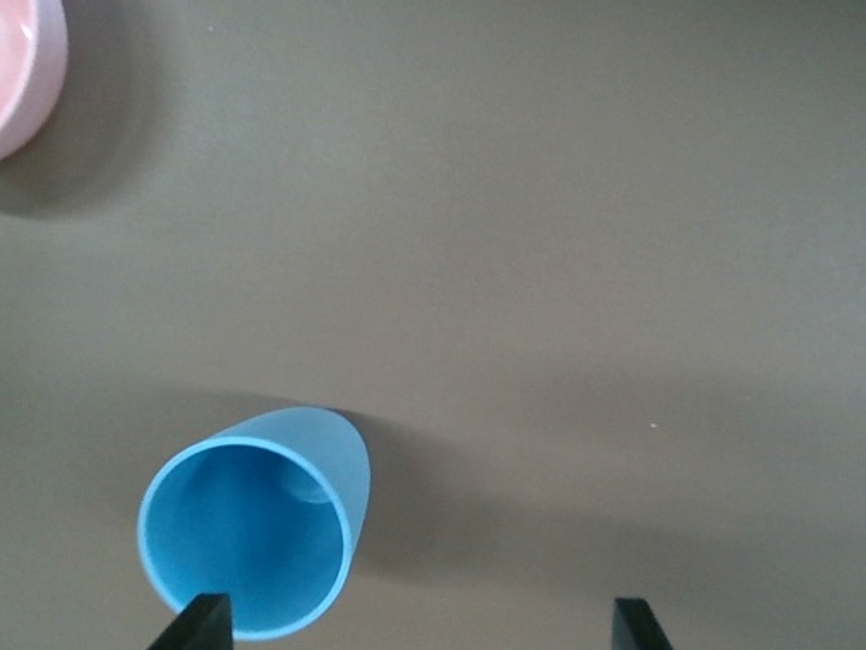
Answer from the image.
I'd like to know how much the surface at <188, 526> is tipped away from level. around 84°
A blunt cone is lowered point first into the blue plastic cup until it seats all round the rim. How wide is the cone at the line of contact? around 2.9 inches
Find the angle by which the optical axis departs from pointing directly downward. around 7°
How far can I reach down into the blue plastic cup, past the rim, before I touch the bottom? around 4.1 inches
